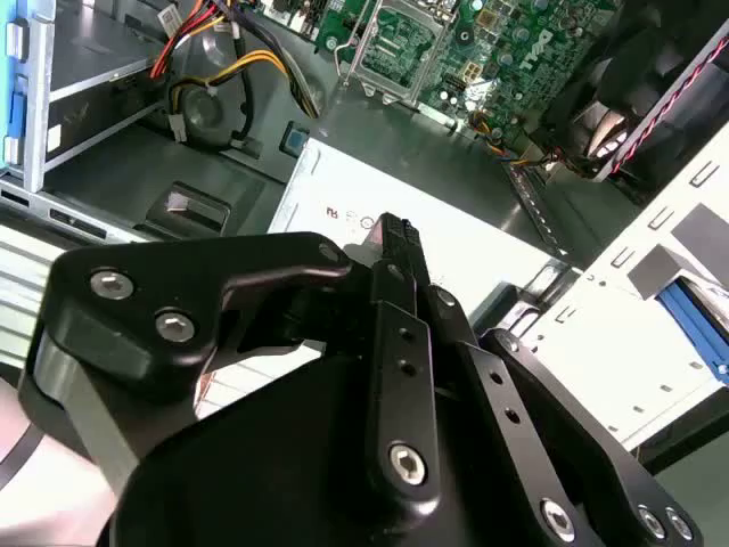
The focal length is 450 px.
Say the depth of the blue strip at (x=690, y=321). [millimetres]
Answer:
329 millimetres
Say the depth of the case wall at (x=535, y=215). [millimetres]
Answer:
258 millimetres
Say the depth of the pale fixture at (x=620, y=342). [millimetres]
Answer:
450 millimetres
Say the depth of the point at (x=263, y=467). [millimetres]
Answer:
62 millimetres
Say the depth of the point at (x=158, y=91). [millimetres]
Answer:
308 millimetres
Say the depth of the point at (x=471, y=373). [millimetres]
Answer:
93 millimetres
